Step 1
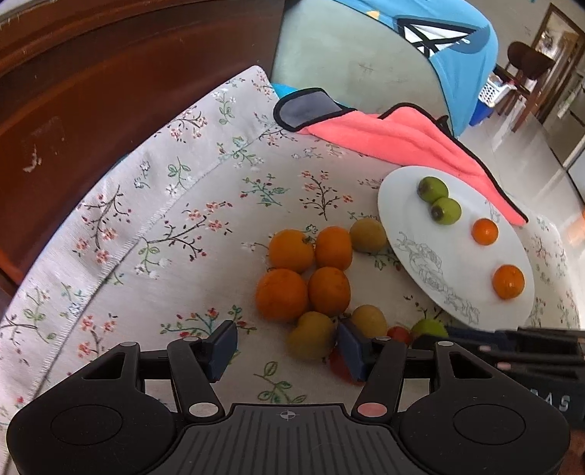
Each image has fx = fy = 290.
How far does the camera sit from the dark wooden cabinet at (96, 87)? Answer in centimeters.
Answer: I'd say 14.4 centimetres.
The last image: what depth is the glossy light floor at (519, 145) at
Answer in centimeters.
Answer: The camera is 163.4 centimetres from the glossy light floor at (519, 145).
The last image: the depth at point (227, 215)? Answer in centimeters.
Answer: Maybe 22.1 centimetres.
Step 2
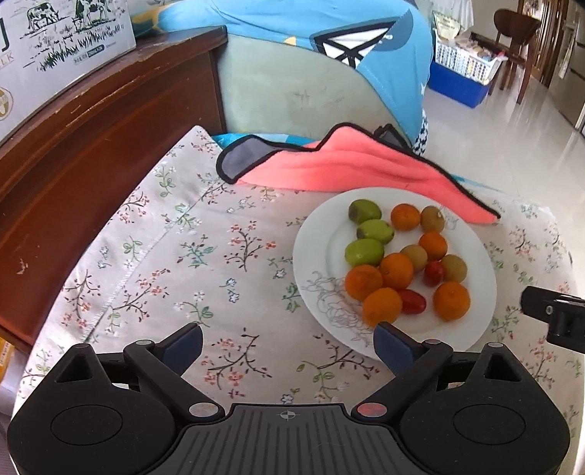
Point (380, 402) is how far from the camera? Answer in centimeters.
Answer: Depth: 6.0 centimetres.
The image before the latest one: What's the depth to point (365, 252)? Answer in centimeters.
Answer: Close to 22.5 centimetres.
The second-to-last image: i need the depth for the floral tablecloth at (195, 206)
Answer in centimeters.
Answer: It's about 22.3 centimetres away.
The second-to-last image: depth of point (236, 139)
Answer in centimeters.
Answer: That's 27.9 centimetres.
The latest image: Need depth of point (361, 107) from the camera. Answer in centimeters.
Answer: 37.0 centimetres.
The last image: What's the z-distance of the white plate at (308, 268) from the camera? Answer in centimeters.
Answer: Its depth is about 25.3 centimetres.
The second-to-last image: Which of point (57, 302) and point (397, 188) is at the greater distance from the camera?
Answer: That's point (397, 188).
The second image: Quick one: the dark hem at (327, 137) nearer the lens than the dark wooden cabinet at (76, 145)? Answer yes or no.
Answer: No
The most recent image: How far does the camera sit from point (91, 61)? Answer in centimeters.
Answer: It's about 22.5 centimetres away.
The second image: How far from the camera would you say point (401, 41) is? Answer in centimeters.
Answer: Maybe 28.0 centimetres.
